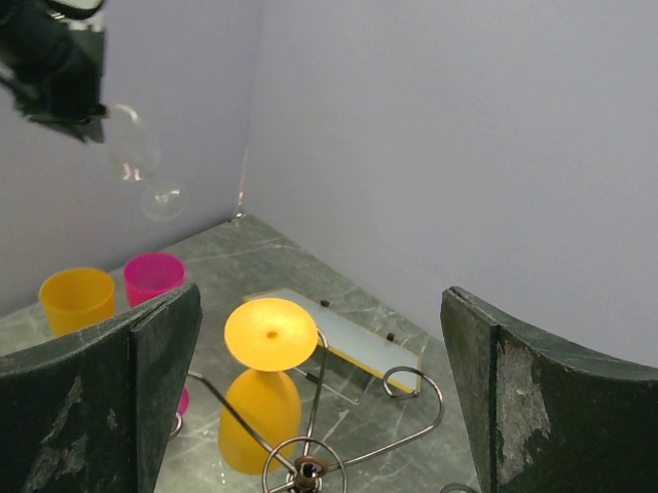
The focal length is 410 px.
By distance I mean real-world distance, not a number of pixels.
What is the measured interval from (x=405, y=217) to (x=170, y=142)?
18.80 inches

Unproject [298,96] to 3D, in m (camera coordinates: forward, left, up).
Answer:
(0.826, 0.078, 0.302)

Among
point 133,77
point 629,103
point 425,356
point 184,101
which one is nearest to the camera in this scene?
point 629,103

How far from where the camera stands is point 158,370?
0.113 metres

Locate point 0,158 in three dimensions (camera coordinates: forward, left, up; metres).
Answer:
(0.554, 0.466, 0.118)

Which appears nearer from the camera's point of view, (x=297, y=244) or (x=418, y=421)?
(x=418, y=421)

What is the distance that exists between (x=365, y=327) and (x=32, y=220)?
2.010ft

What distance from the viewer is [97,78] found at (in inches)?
14.96

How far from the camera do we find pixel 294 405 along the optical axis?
0.380 metres

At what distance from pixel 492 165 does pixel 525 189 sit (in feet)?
0.210

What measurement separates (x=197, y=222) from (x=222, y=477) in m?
0.584

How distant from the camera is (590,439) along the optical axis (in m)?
0.068

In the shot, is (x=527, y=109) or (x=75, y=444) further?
(x=527, y=109)

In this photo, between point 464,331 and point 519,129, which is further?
point 519,129

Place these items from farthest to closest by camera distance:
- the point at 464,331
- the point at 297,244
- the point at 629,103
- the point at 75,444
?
1. the point at 297,244
2. the point at 629,103
3. the point at 464,331
4. the point at 75,444

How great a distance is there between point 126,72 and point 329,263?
0.551 meters

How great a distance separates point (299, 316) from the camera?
1.141ft

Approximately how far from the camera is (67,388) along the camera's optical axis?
0.075 metres

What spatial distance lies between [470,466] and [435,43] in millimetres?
680

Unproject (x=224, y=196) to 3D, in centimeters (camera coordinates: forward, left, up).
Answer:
(99.2, 27.5, 11.5)

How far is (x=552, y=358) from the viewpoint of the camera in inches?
3.09

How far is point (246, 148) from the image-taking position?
0.965 metres

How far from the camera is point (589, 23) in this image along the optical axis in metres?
0.526
